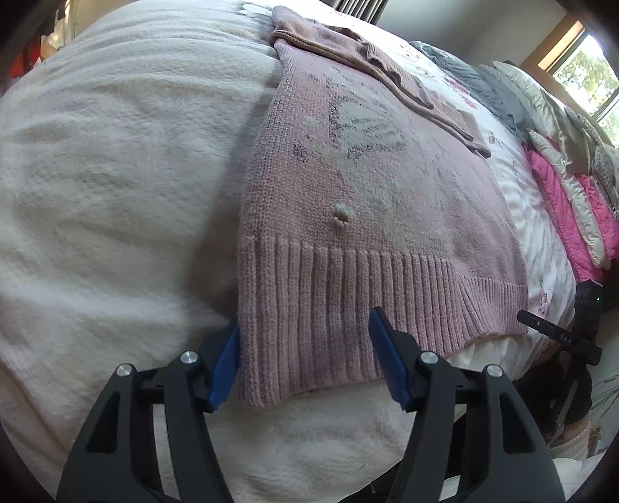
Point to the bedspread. (116, 174)
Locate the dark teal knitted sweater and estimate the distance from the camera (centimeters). not in frame
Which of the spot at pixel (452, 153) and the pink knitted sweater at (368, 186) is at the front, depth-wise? the pink knitted sweater at (368, 186)
